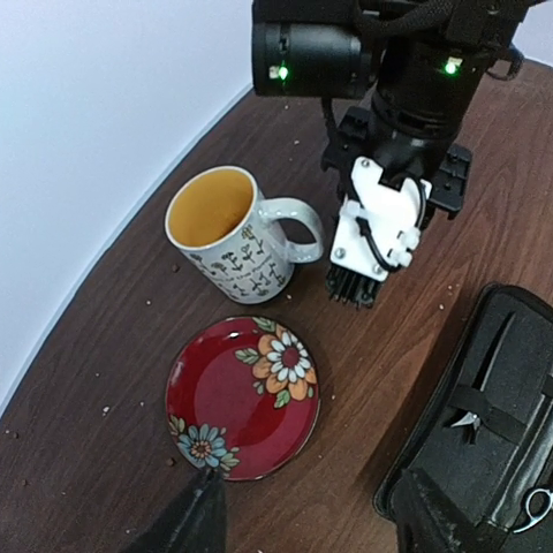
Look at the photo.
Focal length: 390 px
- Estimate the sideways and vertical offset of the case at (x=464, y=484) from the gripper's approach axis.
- The in-plane displacement from the gripper axis to the case at (x=464, y=484) amounts to 4.9in right and 6.6in down.
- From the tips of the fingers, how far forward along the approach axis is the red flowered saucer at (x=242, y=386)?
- Still 8.8in.
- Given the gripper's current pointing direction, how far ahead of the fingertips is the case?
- Roughly 4.6in ahead of the tips.
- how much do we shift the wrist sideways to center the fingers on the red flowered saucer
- My estimate is 2.6in left.
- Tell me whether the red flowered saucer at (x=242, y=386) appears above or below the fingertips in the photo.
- The red flowered saucer at (x=242, y=386) appears above the fingertips in the photo.
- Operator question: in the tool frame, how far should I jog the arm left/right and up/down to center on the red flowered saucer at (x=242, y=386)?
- It's 2.6in left and 5.8in down in the gripper's frame.
